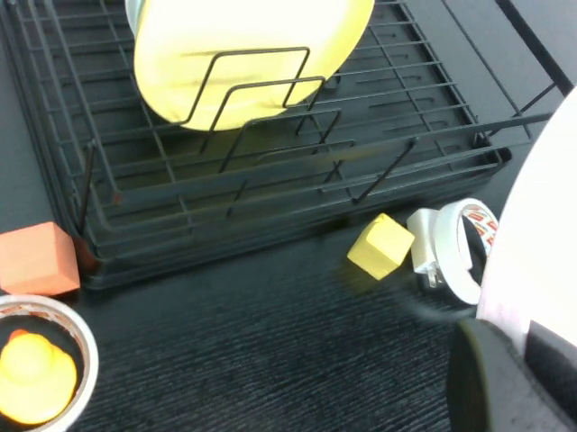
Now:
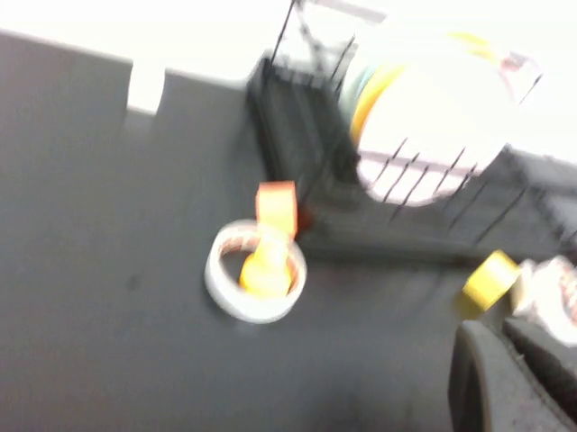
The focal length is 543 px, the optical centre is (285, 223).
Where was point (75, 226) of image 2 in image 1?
out of view
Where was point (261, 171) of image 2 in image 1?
[22, 166]
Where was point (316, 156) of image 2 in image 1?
[110, 117]
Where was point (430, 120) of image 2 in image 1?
[270, 35]
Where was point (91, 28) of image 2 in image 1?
out of view
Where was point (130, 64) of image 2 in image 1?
out of view
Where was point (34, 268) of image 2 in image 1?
out of view
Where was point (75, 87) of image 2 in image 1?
out of view
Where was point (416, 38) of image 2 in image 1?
out of view
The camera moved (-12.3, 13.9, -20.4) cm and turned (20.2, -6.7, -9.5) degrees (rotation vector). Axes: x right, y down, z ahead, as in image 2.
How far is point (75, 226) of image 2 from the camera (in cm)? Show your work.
In image 1: out of view, so can't triangulate
Depth ≈ 47.5 cm
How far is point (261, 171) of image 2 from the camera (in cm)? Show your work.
In image 1: (22, 166)
Lens distortion: small
Without the rotation = (22, 166) rotated by (-20.2, 6.7, 9.5) degrees = (91, 321)
Shift in x = 91 - 261 = -170 px
Pixels from centre = 91 - 285 = -194 px
Depth = (focal length × move right - pixels from centre × move ahead) / shift = (543 × (-12.3) - (-194) × (-20.4)) / (-170) = (-6678.9 - 3957.6) / (-170) = -10636.5 / (-170) = 62.6 cm
